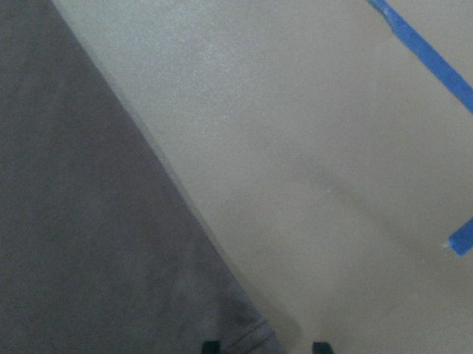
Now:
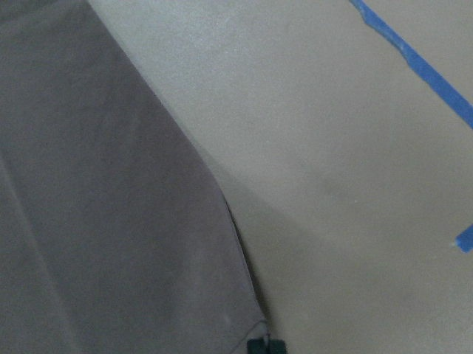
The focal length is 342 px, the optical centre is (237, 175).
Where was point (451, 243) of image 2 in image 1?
[443, 244]
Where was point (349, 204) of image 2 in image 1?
[321, 195]
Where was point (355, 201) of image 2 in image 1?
[329, 191]
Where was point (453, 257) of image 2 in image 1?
[445, 262]
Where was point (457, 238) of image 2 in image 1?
[451, 238]
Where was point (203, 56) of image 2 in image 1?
[151, 13]
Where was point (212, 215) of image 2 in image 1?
[151, 205]
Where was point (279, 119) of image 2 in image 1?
[240, 90]
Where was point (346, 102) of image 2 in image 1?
[320, 73]
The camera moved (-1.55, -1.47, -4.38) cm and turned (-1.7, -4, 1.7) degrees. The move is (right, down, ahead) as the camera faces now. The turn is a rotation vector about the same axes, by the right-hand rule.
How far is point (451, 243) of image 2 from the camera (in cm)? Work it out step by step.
Match in image 1: (443, 244)
Lens distortion: small
Corrected for the turn = (443, 244) rotated by (1.7, 4, -1.7) degrees = (478, 230)
Shift in x = 478 - 451 = 27 px
Pixels from centre = 478 - 237 = 241 px
Depth = (focal length × move right - pixels from centre × move ahead) / shift = (342 × (-1.55) - 241 × (-4.38)) / 27 = (-530.1 - (-1055.58)) / 27 = 525.48 / 27 = 19.5 cm
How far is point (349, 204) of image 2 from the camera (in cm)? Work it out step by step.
Match in image 1: (321, 195)
Lens distortion: small
Corrected for the turn = (321, 195) rotated by (1.7, 4, -1.7) degrees = (347, 182)
Shift in y = 182 - 204 = -22 px
Pixels from centre = 182 - 175 = 7 px
Depth = (focal length × move down - pixels from centre × move ahead) / shift = (342 × (-1.47) - 7 × (-4.38)) / (-22) = (-502.74 - (-30.66)) / (-22) = -472.08 / (-22) = 21.5 cm
